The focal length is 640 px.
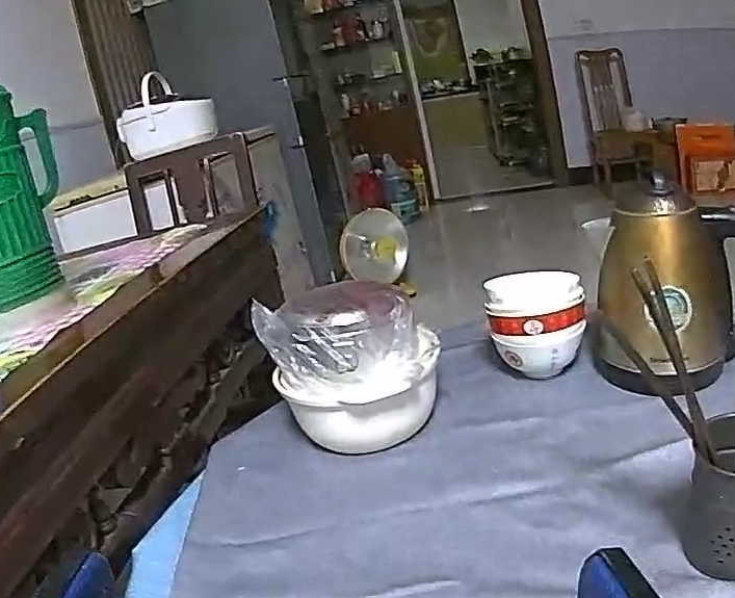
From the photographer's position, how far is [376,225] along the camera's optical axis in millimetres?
2797

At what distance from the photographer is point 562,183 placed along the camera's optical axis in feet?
15.459

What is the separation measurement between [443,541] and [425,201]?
14.255 ft

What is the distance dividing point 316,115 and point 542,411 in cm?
302.2

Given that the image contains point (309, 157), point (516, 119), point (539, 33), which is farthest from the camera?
point (516, 119)

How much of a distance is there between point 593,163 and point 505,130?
2.591 feet

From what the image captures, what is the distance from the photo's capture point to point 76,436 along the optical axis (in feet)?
1.714

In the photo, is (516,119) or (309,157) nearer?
(309,157)

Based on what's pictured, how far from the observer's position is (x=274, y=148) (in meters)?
2.725

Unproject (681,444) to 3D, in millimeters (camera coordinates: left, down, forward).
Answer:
(-304, 131, 550)

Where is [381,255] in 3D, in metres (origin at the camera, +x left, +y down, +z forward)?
(-0.060, -0.193, 2.825)

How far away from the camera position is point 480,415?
0.681 meters

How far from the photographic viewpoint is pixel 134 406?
62.3 cm

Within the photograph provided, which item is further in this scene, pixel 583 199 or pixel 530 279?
pixel 583 199

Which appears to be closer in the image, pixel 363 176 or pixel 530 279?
pixel 530 279

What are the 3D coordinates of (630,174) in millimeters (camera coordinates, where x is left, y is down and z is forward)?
(-1939, -963, 4402)

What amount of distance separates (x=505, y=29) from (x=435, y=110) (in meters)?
0.887

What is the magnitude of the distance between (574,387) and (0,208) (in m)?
0.671

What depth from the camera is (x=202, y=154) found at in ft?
5.665

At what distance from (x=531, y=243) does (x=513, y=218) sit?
23.19 inches

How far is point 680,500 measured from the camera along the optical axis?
477mm

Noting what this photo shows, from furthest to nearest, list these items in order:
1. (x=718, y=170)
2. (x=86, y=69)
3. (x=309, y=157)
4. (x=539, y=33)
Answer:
(x=539, y=33) → (x=718, y=170) → (x=309, y=157) → (x=86, y=69)

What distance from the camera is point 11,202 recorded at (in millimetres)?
626
